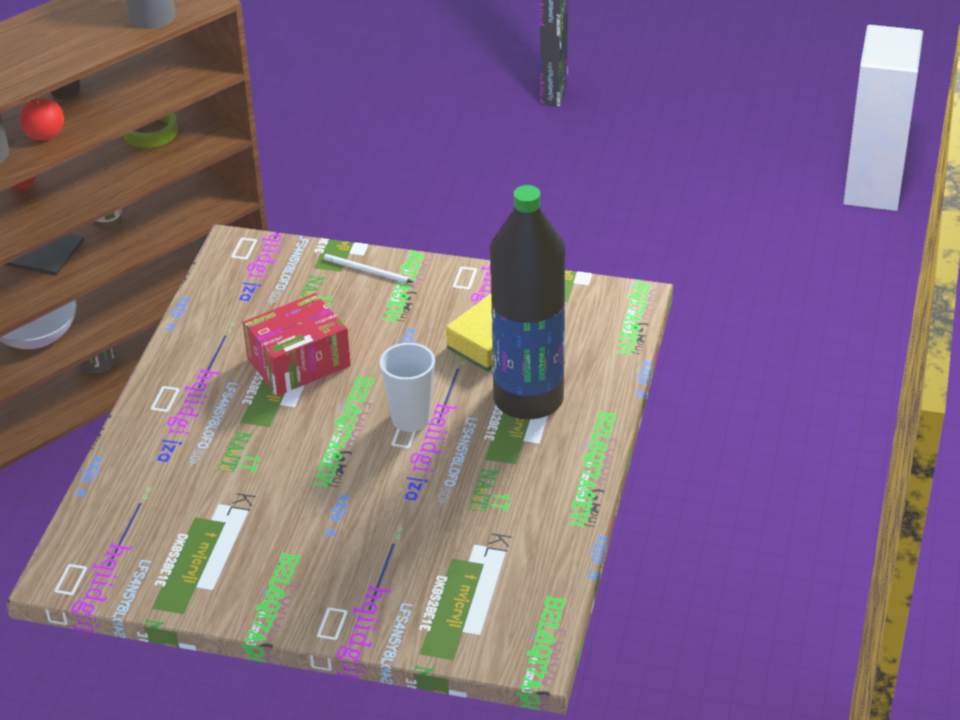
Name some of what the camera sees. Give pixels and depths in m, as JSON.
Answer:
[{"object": "pen", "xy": [368, 269], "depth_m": 2.642}, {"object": "box", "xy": [296, 344], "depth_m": 2.443}]

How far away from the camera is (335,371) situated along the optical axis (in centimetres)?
249.7

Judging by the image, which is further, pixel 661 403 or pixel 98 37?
pixel 661 403

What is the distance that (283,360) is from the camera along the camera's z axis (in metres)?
2.436

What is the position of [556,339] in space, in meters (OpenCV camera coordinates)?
(0.091, -0.024, 2.360)

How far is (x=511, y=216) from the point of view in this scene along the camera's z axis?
7.449ft

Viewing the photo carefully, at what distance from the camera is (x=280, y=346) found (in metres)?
2.441

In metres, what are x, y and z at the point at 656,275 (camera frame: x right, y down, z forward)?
(0.348, -0.166, 3.910)

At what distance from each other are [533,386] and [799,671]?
0.999 metres

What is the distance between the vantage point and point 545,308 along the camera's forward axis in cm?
231.5

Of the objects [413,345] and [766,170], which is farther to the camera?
[766,170]

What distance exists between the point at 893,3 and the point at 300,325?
260.4cm

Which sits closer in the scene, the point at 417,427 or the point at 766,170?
the point at 417,427

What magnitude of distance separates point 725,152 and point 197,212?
120.9 centimetres

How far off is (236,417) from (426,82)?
2124 millimetres

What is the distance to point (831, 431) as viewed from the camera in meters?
3.566

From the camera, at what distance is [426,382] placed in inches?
93.02

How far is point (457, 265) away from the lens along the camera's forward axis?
2.655 metres
